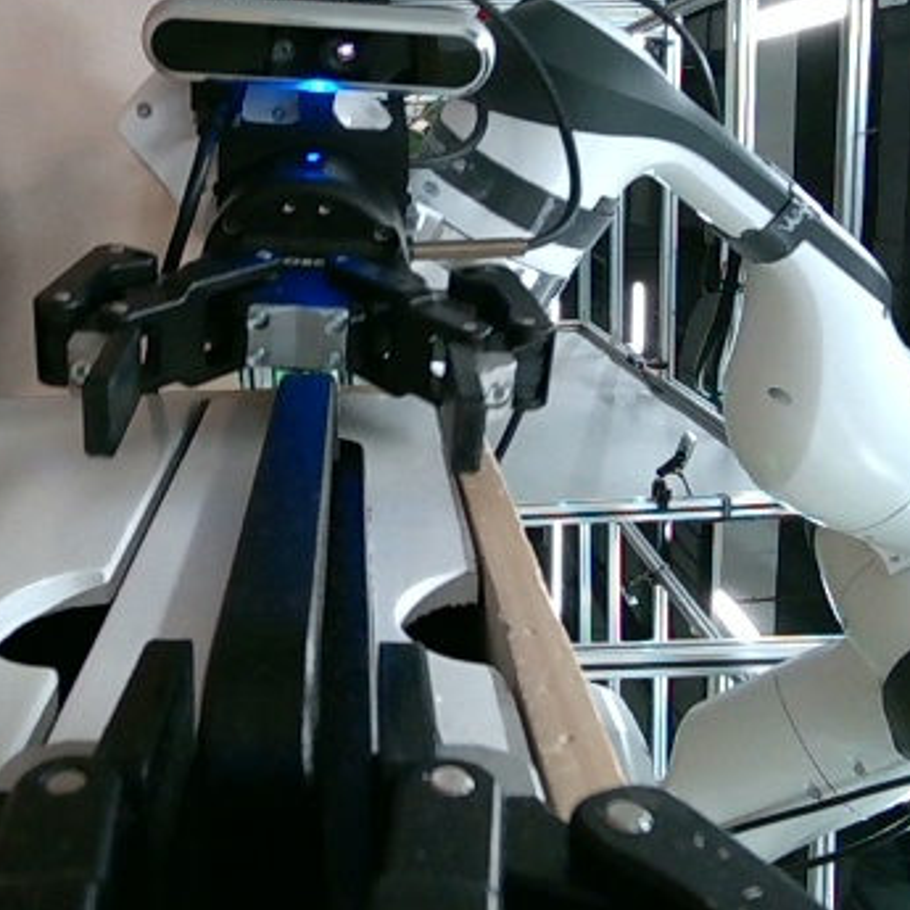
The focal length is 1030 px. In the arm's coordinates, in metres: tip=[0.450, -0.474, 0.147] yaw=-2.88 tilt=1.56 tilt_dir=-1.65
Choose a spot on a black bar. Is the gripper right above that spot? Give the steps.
Black bar: at (283, 589)
Spot straight below the gripper: (281, 698)
Gap right in the image ≈ -0.019 m
Gap up in the image ≈ 0.003 m
Image right, in the arm's axes = (cos(yaw), sin(yaw)) = (cos(-2.88), sin(-2.88)) = (-0.966, -0.259)
Image up, in the arm's axes = (-sin(yaw), cos(yaw)) = (0.259, -0.966)
Move = gap right × image right + gap up × image up = -0.019 × (-0.966, -0.259) + 0.003 × (0.259, -0.966) = (0.019, 0.002) m
Goal = tip + move = (0.450, -0.474) + (0.019, 0.002) = (0.469, -0.472) m
Length of the move = √(0.019² + 0.002²) = 0.019 m
Lined up (within 0.02 m)? 0.019 < 0.02, so yes
